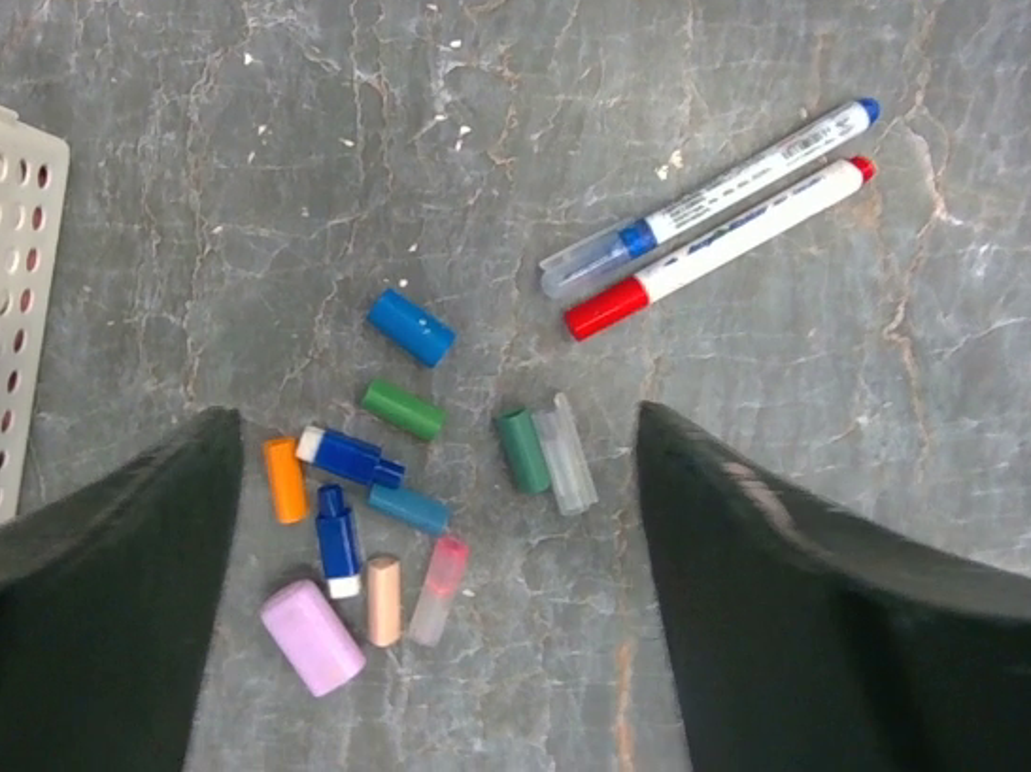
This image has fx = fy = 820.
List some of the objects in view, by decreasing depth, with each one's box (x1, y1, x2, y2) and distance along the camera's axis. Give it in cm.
beige cap: [366, 557, 402, 647]; 30.5 cm
pink translucent cap: [425, 534, 468, 596]; 30.3 cm
clear plastic cap: [406, 534, 468, 646]; 30.3 cm
clear plastic cap: [532, 393, 599, 515]; 30.3 cm
blue marker cap: [368, 485, 449, 536]; 30.3 cm
orange cap: [264, 438, 308, 525]; 30.3 cm
green marker cap: [361, 379, 446, 440]; 30.1 cm
green marker cap: [495, 410, 551, 495]; 30.1 cm
blue marker cap: [296, 427, 406, 489]; 30.0 cm
blue marker cap: [315, 483, 363, 598]; 30.0 cm
pink eraser: [261, 579, 366, 696]; 29.9 cm
blue marker: [540, 98, 880, 300]; 29.6 cm
clear plastic cap: [540, 225, 634, 300]; 29.6 cm
blue marker cap: [368, 291, 455, 368]; 29.4 cm
red marker: [565, 157, 874, 340]; 29.0 cm

